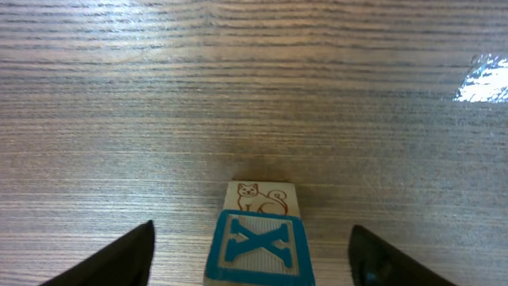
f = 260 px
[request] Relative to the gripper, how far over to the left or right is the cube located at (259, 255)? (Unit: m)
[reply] 0.003 right
